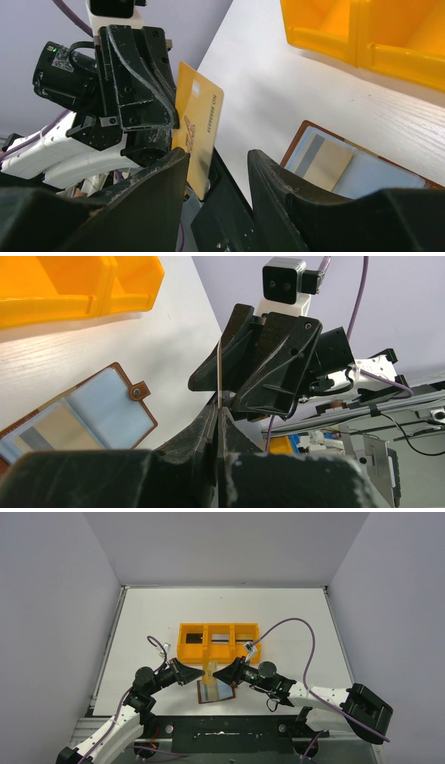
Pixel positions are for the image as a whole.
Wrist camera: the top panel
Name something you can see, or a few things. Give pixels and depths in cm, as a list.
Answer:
- card (197, 126): 15.2 cm

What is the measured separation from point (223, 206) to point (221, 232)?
0.039 metres

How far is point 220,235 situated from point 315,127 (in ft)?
0.736

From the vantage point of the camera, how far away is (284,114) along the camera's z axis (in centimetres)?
32.8

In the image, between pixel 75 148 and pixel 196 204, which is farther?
pixel 196 204

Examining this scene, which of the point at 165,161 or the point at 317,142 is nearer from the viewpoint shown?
the point at 165,161

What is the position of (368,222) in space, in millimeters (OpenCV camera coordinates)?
(23, 15, 34)

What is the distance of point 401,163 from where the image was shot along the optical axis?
7.84 inches

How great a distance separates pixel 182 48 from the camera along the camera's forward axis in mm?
646

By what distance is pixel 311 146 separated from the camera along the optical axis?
0.270 meters

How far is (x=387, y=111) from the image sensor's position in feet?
0.722

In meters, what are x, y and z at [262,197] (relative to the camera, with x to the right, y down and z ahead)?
(0.018, 0.032, 0.099)

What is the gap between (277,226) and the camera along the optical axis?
0.073 meters

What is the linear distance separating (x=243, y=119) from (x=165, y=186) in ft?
1.061

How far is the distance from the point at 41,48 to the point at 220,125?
47.2cm

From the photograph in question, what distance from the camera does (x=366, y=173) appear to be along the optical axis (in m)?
0.214

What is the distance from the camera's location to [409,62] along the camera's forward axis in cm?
18.3

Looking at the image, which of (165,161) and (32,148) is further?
(32,148)
